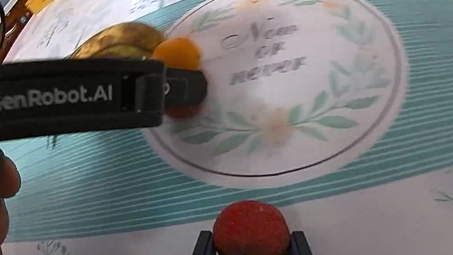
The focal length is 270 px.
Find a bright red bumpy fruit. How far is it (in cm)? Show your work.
Location: (251, 235)
Endpoints: (213, 229), (289, 241)
Apparent size = √((289 − 213)² + (241 − 229)²) = 77 px
True size ≈ 3.2 cm
Depth = focal length × true size / apparent size = 270 × 3.2 / 77 = 11.2 cm
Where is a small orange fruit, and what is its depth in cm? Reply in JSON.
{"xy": [181, 54], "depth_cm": 17.1}
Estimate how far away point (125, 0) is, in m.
0.29
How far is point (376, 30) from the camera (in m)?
0.17
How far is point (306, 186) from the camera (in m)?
0.14
